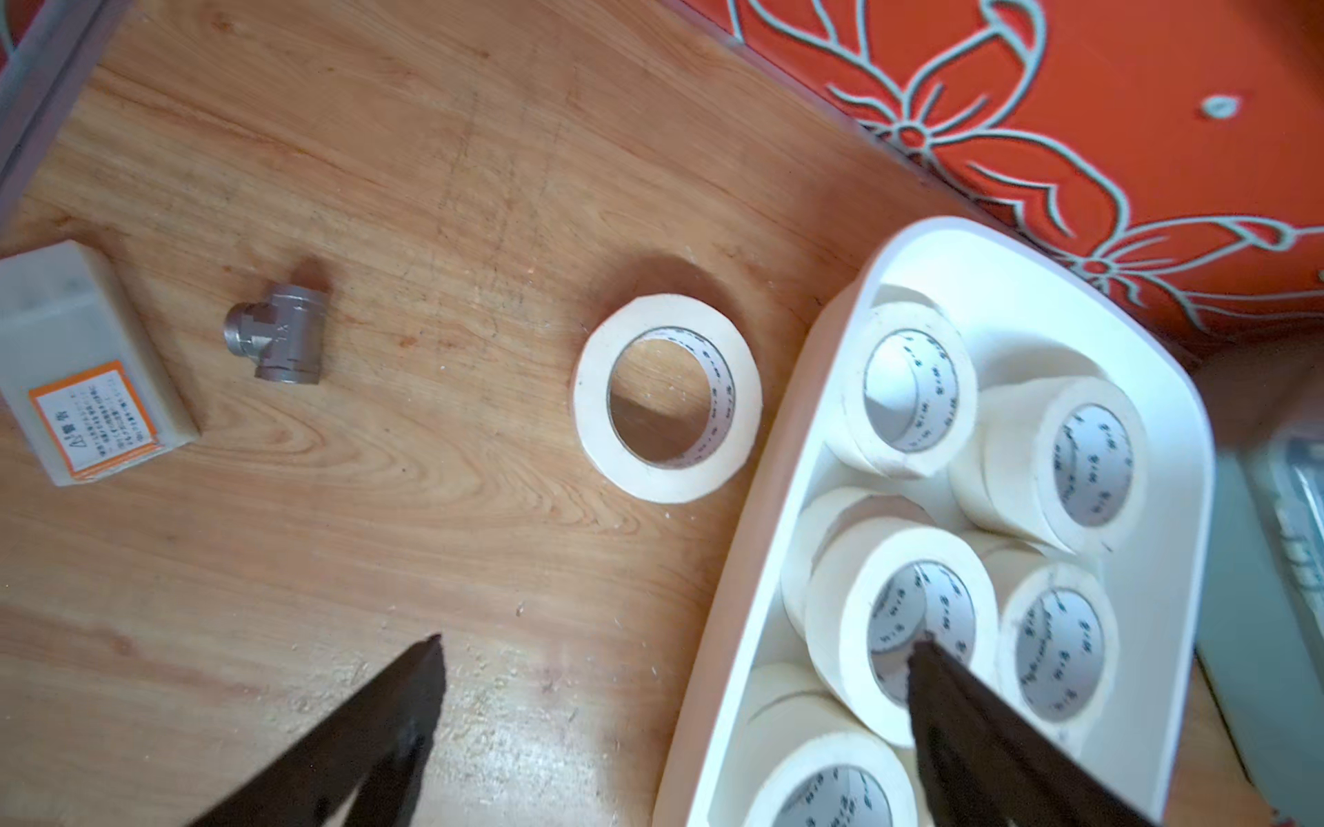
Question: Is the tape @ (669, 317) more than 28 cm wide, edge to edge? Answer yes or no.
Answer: no

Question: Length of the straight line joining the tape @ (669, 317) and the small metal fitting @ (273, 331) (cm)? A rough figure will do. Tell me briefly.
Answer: Around 20 cm, point to point.

